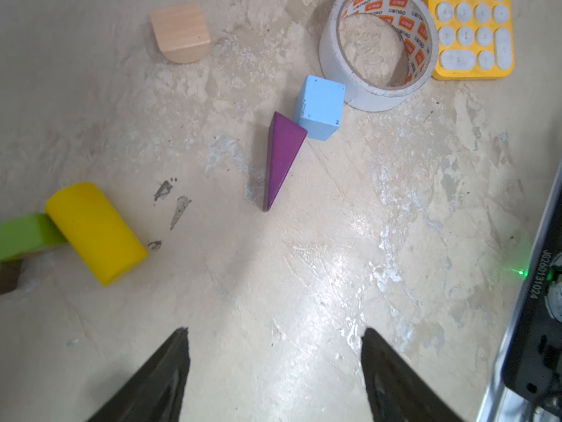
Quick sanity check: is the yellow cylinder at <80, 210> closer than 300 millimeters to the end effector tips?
Yes
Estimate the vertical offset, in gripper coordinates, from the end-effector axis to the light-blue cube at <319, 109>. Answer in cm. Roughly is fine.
Up 7 centimeters
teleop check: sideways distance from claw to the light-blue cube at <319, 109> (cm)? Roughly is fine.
Right 3 centimeters
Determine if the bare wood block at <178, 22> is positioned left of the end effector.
Yes
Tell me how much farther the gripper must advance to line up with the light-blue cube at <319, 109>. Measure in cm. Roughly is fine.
11 centimeters
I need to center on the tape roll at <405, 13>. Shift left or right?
Right
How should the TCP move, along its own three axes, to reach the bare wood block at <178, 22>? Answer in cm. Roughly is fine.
Left 7 centimeters; up 12 centimeters; forward 14 centimeters
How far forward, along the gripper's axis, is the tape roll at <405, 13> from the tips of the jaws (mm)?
173 millimeters
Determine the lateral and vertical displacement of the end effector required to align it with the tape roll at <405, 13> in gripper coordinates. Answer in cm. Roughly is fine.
Right 11 centimeters; up 13 centimeters
